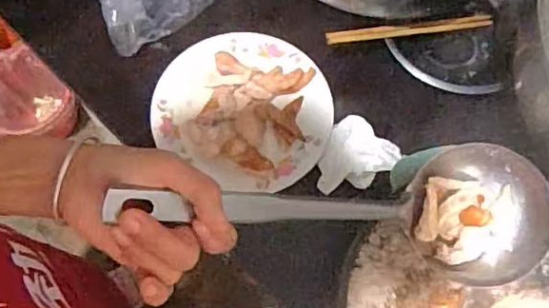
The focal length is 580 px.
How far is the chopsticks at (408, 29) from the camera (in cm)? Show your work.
Edges: (325, 39), (492, 21)
Physical size ≈ 19.2 cm
Apparent size = √((492 - 325)² + (39 - 21)²) = 168 px
Distance from the camera = focal length · physical size / apparent size = 580 · 19.2 / 168 = 66.3 cm
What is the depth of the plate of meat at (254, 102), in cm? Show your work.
Edges: (150, 112), (334, 112)
Physical size ≈ 20.8 cm
Apparent size = 334 - 150 = 184 px
Distance from the camera = focal length · physical size / apparent size = 580 · 20.8 / 184 = 65.6 cm
